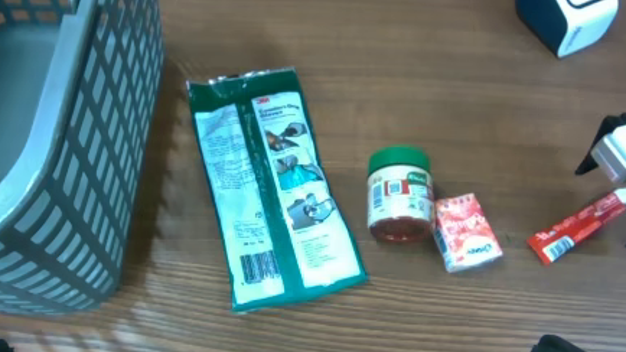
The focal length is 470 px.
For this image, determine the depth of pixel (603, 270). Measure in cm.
It's about 51.5 centimetres away.

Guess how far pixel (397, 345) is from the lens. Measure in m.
The depth is 0.456 metres.

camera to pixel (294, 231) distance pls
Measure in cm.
Its depth is about 48.8 centimetres.

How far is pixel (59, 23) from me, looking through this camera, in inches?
I'd estimate 22.8 inches.

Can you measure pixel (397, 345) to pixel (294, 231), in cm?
15.2 centimetres

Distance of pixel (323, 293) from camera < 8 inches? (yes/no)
No

